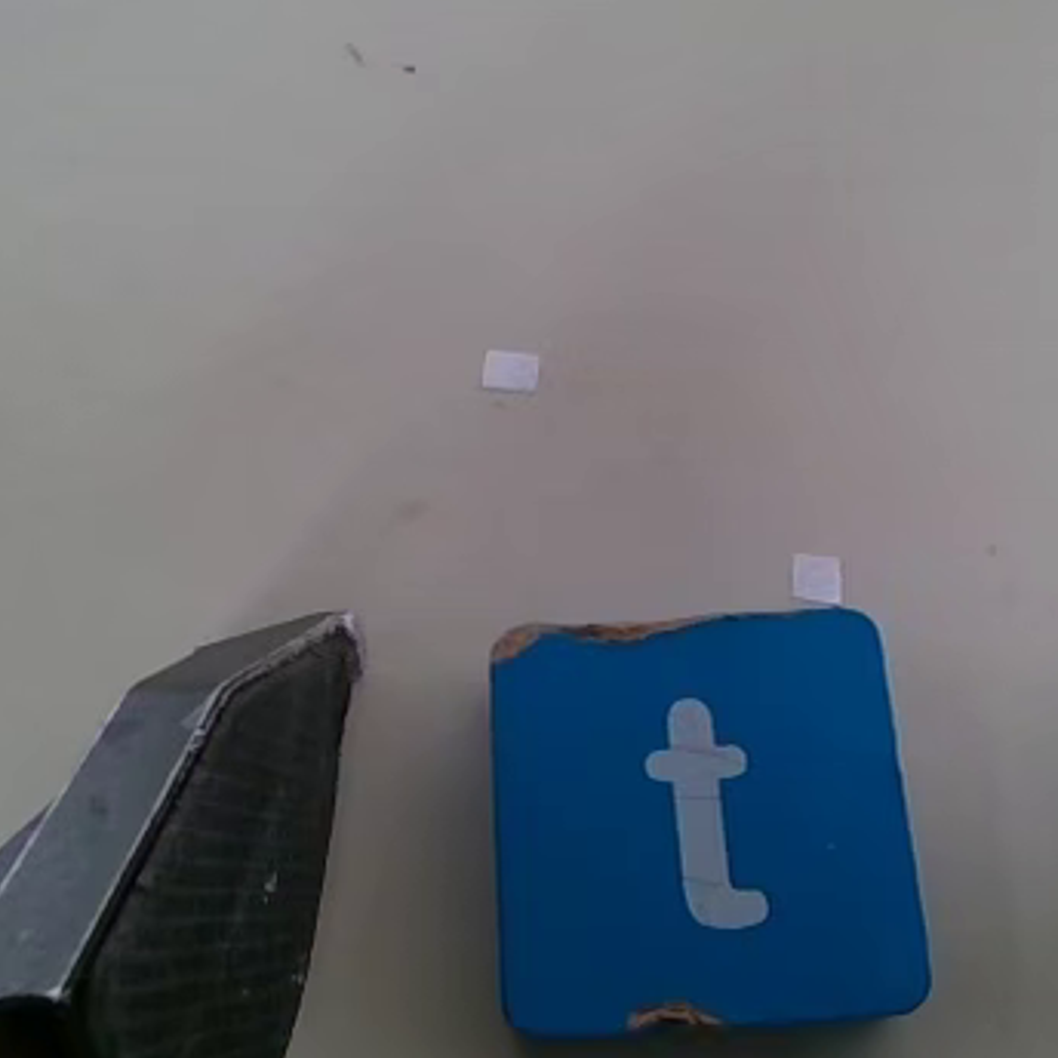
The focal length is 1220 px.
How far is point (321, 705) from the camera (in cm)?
9.6
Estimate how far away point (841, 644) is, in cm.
9.7
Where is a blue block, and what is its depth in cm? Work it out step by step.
Position in the image: (705, 853)
Edges: (495, 837), (907, 810)
Size in pixels = sqrt((907 - 495)^2 + (837 - 810)^2) = 413 px
True size ≈ 3.1 cm
Depth = focal length * true size / size in pixels = 1220 * 3.1 / 413 = 9.2 cm
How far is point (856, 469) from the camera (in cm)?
11.6
